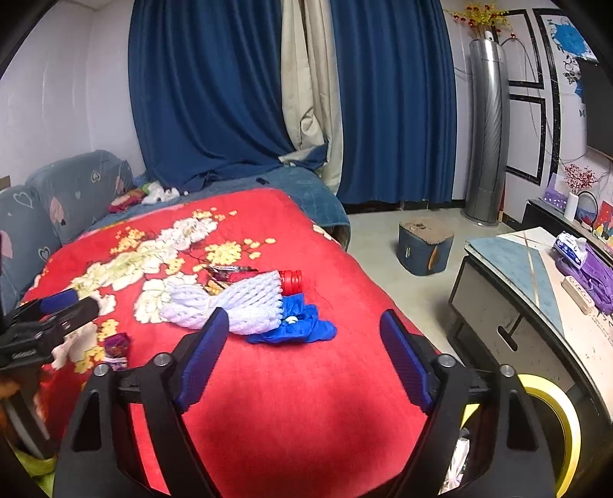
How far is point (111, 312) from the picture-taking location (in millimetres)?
246

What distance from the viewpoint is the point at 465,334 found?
0.709 metres

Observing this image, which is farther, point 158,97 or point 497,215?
point 497,215

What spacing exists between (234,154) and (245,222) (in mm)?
1282

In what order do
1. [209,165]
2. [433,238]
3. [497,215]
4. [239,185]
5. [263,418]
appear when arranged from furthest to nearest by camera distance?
[497,215]
[209,165]
[239,185]
[433,238]
[263,418]

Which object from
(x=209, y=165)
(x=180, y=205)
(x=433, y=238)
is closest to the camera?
(x=180, y=205)

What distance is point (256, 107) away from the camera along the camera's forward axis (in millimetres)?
1417

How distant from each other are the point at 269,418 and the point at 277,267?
21.6 cm

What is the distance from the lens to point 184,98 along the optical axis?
4.010 ft

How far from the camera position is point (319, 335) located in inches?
8.77

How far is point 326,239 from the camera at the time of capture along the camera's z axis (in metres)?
0.405

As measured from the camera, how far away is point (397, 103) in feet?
4.895

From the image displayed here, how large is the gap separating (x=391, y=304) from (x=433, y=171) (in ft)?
6.539

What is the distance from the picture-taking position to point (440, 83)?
4.363 feet

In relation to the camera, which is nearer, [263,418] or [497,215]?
[263,418]

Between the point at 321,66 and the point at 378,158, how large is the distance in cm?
84.5

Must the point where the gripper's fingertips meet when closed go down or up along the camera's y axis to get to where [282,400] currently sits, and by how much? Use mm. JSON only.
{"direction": "down", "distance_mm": 87}

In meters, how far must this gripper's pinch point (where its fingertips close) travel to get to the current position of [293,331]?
0.097

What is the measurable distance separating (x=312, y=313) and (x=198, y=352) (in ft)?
0.573

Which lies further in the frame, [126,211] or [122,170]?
[122,170]

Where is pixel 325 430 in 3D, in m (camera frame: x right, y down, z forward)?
(0.016, 0.137, 0.142)

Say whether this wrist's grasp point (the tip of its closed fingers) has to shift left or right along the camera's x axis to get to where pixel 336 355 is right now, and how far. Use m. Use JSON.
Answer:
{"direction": "right", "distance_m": 0.029}

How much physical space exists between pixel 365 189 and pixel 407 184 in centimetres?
39.4

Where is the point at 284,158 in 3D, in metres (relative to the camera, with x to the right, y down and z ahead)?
(-0.144, -0.647, 1.533)

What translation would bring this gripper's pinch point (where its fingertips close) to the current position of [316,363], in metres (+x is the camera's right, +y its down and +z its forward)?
(0.010, 0.067, 0.071)

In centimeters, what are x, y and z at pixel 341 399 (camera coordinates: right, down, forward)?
(3.0, 12.2, 16.5)

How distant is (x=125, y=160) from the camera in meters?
1.392
